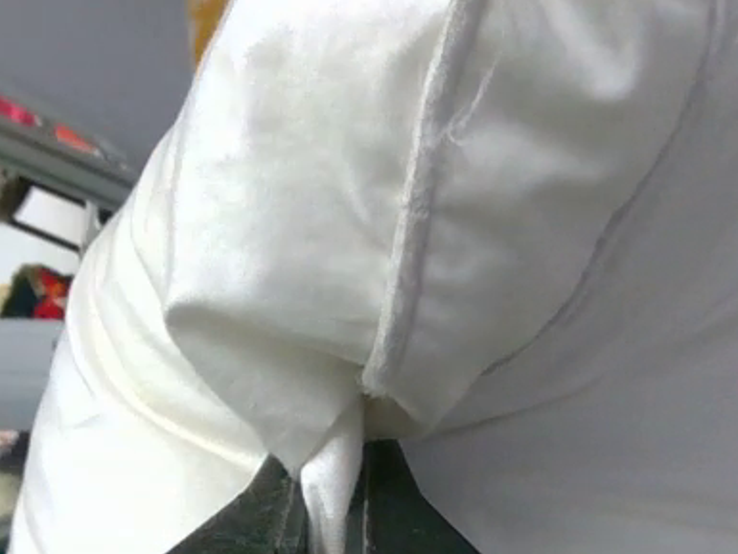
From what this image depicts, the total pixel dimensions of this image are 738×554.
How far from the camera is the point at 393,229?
4.14 inches

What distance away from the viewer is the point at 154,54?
0.666 metres

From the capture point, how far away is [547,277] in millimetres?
111

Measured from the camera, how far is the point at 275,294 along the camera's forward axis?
0.360 ft

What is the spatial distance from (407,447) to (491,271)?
0.118ft

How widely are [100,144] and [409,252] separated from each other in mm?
721

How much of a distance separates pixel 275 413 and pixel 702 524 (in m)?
0.072

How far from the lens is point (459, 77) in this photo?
3.97 inches

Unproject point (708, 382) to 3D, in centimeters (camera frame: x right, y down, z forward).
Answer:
(5.6, 1.8, 13.6)

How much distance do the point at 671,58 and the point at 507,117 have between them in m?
0.023

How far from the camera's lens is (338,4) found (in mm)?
108

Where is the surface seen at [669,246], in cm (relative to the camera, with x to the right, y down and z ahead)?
(4.6, -0.5, 12.6)

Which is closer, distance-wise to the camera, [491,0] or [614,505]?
[491,0]

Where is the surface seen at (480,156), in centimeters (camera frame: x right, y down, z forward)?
(1.4, -1.4, 10.2)

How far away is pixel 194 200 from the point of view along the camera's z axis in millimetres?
115

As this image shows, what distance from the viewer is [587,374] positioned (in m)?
0.131

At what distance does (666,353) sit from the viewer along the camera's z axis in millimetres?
134

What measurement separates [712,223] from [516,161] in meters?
0.044

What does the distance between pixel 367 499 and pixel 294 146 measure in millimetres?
47
